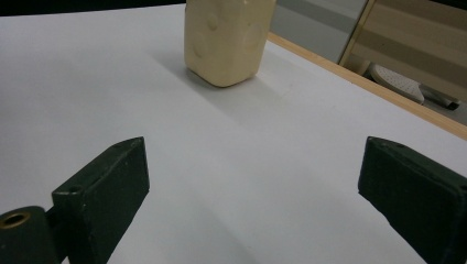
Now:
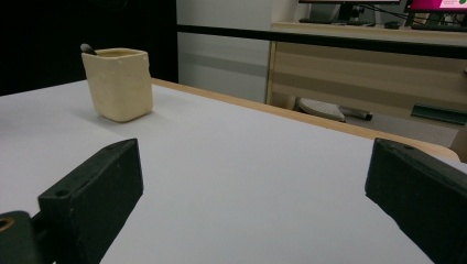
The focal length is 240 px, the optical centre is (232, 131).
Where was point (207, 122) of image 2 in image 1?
[332, 113]
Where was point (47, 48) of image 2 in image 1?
out of view
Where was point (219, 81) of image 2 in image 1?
[290, 27]
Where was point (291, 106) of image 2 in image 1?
[362, 71]
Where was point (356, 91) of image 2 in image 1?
[465, 77]
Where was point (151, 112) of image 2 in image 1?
[254, 78]
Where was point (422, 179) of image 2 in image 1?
on the gripper
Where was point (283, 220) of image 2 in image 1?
out of view
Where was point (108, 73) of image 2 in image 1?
[224, 16]
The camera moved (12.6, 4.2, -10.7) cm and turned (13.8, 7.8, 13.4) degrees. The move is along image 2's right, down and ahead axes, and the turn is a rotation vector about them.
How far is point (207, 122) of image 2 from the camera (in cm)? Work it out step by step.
Same point in image 1: (332, 113)
Lens distortion: small
Corrected for the turn = (332, 113) rotated by (-13.8, -7.8, -13.4) degrees = (296, 152)
Parallax in x = 296 − 207 = 89 px
Pixels from centre = 296 − 232 = 64 px
Depth = (focal length × move right − pixels from centre × move ahead) / parallax = (240 × 12.6 − 64 × (-10.7)) / 89 = (3024 − (-684.8)) / 89 = 3708.8 / 89 = 41.7 cm
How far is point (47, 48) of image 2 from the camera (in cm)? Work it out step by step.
Same point in image 1: out of view, so can't triangulate
Depth ≈ 96.1 cm
